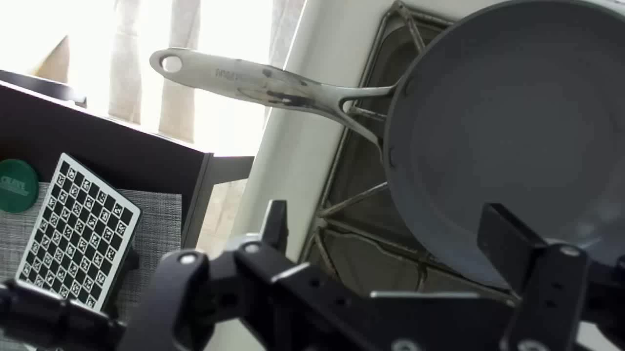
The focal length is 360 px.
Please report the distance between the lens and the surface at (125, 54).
about 1.507 metres

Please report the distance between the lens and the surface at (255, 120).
about 1.436 metres

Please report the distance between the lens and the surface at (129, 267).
about 0.576 metres

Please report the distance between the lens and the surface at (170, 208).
about 0.587 metres

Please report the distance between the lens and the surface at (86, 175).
about 0.567 metres

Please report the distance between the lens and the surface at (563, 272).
about 0.098 metres

